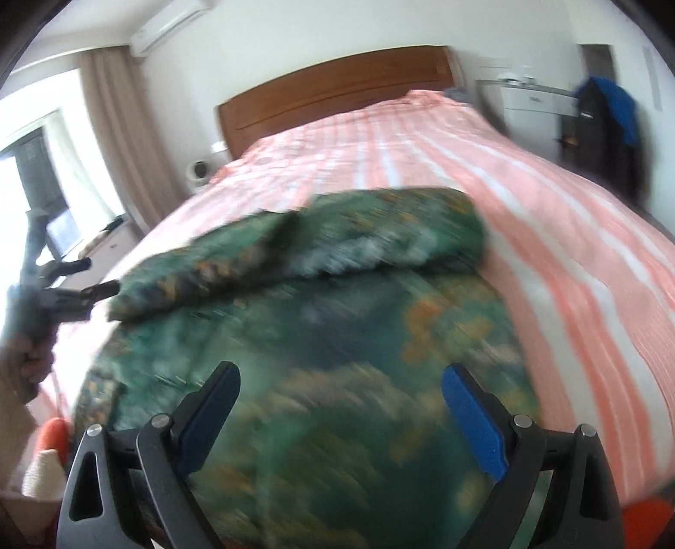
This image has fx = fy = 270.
> Please compute the straight-line distance between the spot at (347,73) and the spot at (358,308). In metres, please.
1.79 metres
> How far are the spot at (153,204) and the spot at (442,87) from each other in metres?
2.36 metres
> What depth does the camera see the spot at (358,308) at in metres?
0.21 metres
> The spot at (153,204) is further than the spot at (347,73) by how much in metres?
0.42 metres
